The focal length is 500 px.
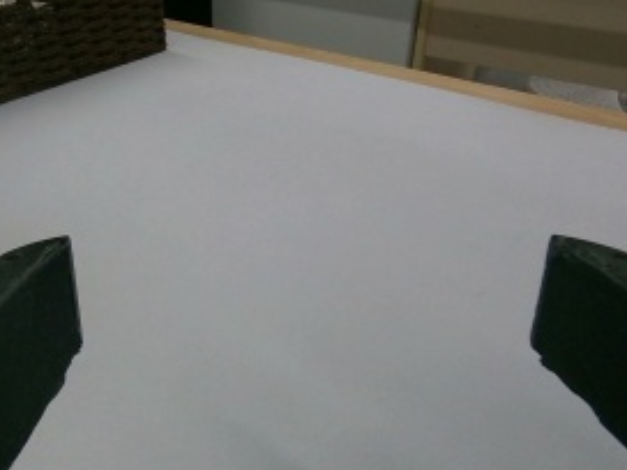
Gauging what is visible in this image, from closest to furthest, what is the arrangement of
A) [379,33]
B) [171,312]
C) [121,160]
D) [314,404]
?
[314,404] < [171,312] < [121,160] < [379,33]

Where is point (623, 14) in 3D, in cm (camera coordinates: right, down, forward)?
(69.4, -49.8, 118.7)

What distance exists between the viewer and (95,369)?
0.17 m

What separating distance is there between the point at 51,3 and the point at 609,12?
1.25m

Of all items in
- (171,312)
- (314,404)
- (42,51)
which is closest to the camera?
(314,404)

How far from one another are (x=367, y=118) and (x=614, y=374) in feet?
1.00

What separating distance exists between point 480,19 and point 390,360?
1.38 metres

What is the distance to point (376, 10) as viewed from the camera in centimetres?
145.4

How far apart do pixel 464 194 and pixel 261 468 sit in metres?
0.19

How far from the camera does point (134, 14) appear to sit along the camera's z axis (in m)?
0.45

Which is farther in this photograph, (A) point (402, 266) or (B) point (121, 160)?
(B) point (121, 160)

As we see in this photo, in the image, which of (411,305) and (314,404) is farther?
(411,305)

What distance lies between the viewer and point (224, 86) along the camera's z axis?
0.41 m

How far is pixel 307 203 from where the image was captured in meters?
0.27

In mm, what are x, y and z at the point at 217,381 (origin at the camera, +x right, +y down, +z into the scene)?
(-34, 52, 175)

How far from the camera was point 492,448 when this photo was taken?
0.533ft

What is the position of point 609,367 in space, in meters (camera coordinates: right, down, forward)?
(0.046, 0.021, 0.083)

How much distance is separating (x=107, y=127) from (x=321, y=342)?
0.791 feet

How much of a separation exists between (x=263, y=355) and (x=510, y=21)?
54.34 inches

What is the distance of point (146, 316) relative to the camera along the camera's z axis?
0.648 ft

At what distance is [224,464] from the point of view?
0.15m

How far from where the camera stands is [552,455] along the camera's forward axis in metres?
0.16

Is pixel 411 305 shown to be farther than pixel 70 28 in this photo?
No
